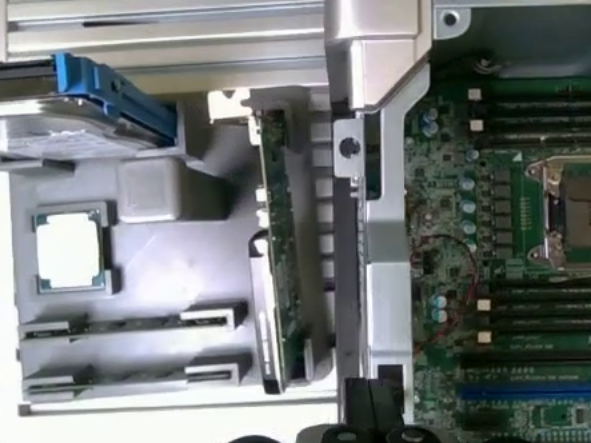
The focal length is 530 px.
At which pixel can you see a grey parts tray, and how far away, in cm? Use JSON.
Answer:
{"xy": [158, 275], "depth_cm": 37.6}

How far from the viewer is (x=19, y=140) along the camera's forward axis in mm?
287

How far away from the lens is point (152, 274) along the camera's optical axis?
376mm

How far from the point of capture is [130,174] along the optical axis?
0.24 metres

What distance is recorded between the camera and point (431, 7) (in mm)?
201

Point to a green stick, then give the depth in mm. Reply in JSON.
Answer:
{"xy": [278, 223], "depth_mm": 302}

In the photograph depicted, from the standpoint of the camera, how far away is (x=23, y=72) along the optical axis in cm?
23.0

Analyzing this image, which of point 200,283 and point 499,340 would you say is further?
point 200,283

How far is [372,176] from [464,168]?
0.15 meters

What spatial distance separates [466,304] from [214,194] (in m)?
0.18

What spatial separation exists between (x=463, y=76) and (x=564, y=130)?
0.08 metres

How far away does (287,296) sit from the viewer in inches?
12.38

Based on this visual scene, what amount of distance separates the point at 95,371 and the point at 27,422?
7.0cm

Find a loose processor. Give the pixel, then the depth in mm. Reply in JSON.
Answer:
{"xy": [71, 248], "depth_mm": 368}

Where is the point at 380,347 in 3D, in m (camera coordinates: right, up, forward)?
(0.033, -0.048, 0.202)

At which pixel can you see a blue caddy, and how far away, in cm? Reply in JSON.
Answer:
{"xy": [43, 107], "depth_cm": 23.4}

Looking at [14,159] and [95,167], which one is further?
[95,167]

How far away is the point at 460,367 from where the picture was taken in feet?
1.13

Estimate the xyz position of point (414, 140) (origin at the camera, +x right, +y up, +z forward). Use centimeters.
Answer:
(8.1, 5.5, 35.1)

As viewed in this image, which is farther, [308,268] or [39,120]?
[308,268]

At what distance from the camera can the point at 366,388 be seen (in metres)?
0.14
